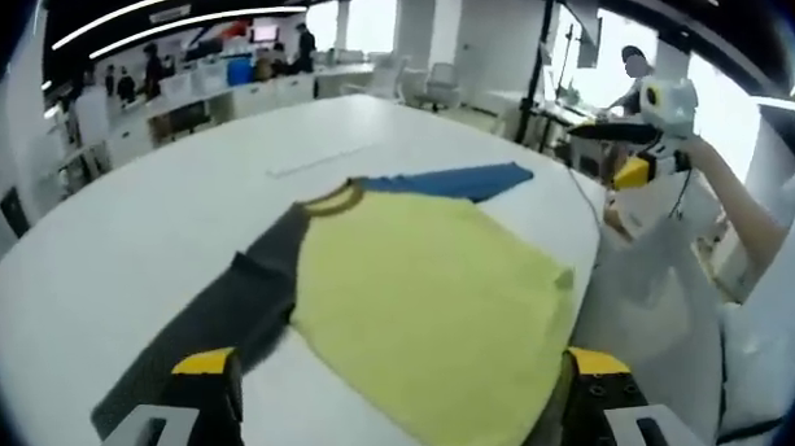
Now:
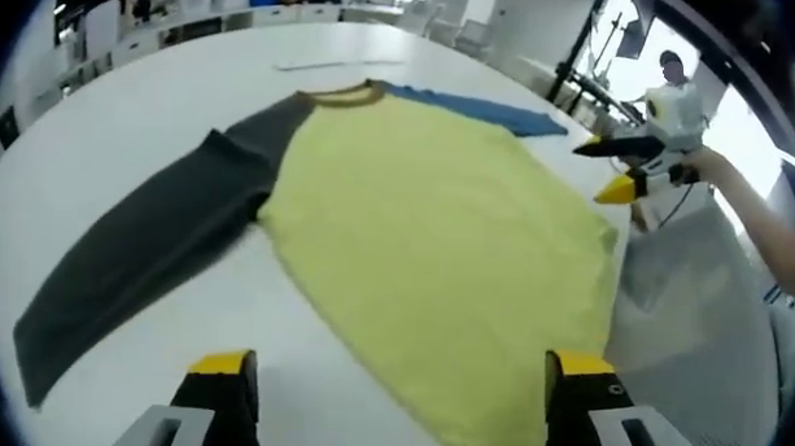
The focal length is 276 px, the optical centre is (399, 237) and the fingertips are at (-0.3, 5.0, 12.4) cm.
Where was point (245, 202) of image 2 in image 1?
[279, 312]
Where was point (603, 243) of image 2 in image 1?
[558, 285]
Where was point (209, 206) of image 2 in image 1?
[253, 317]
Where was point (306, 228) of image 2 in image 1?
[325, 325]
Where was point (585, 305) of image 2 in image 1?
[542, 342]
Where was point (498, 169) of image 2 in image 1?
[462, 244]
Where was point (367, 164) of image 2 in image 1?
[359, 266]
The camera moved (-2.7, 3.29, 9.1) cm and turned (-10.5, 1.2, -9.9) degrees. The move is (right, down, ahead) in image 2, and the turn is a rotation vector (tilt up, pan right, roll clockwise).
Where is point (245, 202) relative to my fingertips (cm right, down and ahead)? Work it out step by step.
In image 1: (279, 312)
Lens distortion: too large to triangulate
Depth ≈ 17.6 cm
Right of the camera ≈ -11.1 cm
Down from the camera ≈ -2.5 cm
Offset = (right, down, depth) − fingertips = (-11.1, -2.5, 17.6) − (-0.3, 5.0, 12.4) = (-10.8, -7.5, 5.2) cm
If I closed now, would that point be between the fingertips? no
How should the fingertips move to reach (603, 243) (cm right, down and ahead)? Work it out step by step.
In image 1: (558, 285)
Lens distortion: too large to triangulate
Depth ≈ 24.8 cm
Right of the camera ≈ 23.0 cm
Down from the camera ≈ 0.6 cm
Offset = (right, down, depth) − fingertips = (23.0, 0.6, 24.8) − (-0.3, 5.0, 12.4) = (23.3, -4.4, 12.4) cm
If I closed now, would that point be between the fingertips? no
